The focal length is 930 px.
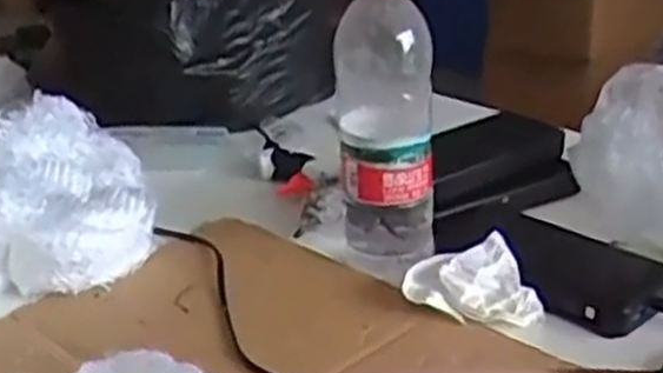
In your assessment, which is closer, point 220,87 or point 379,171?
point 379,171

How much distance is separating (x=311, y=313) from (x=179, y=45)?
38.1cm

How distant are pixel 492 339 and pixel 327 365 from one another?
0.346 ft

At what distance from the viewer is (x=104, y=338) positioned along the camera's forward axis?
0.606m

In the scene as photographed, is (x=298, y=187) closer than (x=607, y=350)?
No

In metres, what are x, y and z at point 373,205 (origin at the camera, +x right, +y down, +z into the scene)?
(0.029, 0.013, 0.637)

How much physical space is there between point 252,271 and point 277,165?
196 mm

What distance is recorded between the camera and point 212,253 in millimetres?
686

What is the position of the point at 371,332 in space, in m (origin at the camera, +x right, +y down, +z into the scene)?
(0.025, 0.093, 0.584)

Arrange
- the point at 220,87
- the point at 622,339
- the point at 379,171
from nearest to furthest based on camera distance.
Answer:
the point at 622,339
the point at 379,171
the point at 220,87

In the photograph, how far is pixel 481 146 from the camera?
793mm

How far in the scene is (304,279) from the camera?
647 millimetres

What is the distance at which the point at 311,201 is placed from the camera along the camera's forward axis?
733mm

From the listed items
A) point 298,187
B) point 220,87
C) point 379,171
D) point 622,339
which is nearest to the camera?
point 622,339

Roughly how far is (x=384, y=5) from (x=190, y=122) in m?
0.374

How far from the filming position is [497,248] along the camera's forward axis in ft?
1.994

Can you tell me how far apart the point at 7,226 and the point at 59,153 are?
6.38 inches

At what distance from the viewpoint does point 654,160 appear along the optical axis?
667 mm

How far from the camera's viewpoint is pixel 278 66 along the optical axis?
0.941 metres

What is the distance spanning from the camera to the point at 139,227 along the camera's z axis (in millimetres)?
676

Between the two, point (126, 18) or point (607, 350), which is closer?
point (607, 350)

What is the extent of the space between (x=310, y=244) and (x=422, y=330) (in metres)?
0.159

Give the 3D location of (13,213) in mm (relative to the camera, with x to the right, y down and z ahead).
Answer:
(-217, 19, 639)
